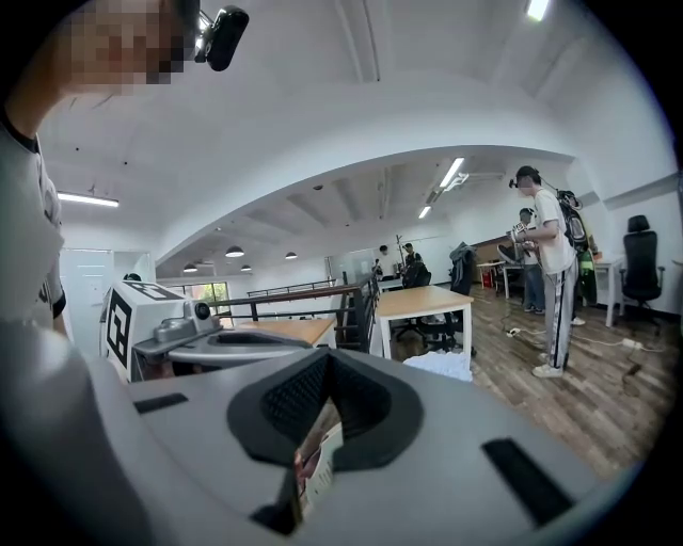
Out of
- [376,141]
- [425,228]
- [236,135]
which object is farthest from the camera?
[425,228]

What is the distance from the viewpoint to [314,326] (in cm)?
118.1

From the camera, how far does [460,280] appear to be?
1.348 m

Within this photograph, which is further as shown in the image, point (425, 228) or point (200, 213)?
point (425, 228)

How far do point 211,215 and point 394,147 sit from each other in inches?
85.87

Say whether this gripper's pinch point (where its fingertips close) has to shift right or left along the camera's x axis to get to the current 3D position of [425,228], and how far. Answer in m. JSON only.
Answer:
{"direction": "right", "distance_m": 3.034}

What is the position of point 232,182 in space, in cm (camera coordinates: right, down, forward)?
(-125.7, -108.4, 159.7)

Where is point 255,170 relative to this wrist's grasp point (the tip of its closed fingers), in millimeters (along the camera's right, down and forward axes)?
(-904, -1212, 1421)

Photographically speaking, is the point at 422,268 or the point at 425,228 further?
the point at 425,228

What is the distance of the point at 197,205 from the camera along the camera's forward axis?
5.698ft

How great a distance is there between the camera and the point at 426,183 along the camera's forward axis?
3669mm

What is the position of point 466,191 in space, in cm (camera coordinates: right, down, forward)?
(370.5, -230.1, 353.5)

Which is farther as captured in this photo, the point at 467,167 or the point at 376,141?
the point at 467,167

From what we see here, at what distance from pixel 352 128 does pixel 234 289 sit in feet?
21.082

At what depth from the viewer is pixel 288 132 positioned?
1.440 meters

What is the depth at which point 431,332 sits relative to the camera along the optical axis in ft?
4.596

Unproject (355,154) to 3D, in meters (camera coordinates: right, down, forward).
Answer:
(0.179, -1.075, 1.262)

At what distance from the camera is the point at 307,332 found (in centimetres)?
106.9

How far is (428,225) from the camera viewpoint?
493.2 cm

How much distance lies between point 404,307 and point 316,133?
1911mm

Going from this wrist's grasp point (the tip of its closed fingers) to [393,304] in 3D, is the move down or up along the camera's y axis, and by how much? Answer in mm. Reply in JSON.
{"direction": "down", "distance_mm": 249}

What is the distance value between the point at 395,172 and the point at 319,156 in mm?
2584

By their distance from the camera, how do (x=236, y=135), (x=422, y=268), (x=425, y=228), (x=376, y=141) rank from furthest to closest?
(x=425, y=228) → (x=422, y=268) → (x=236, y=135) → (x=376, y=141)

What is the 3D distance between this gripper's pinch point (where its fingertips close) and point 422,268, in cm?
261.8

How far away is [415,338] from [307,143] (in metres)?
2.765

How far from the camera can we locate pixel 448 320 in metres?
1.276

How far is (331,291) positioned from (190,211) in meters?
2.367
